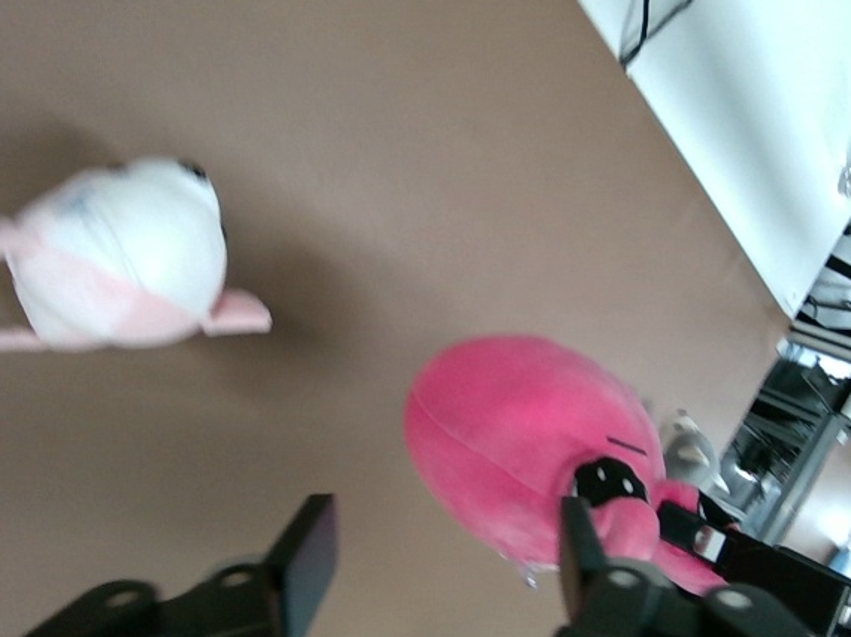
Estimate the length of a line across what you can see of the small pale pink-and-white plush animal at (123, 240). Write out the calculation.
True size ≈ 10.3 cm
Edge pixels: (115, 168), (137, 347)
Size in pixels = √((137 - 115)² + (347 - 168)²) = 180 px
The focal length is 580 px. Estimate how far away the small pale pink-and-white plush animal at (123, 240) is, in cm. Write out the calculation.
Distance from the camera = focal length · true size / size in pixels = 580 · 10.3 / 180 = 33.2 cm
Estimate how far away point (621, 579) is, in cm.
11.2
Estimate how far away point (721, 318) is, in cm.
102.2
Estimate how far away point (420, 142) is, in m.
0.556
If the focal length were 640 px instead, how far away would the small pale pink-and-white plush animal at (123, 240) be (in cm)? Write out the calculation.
Distance from the camera = focal length · true size / size in pixels = 640 · 10.3 / 180 = 36.6 cm
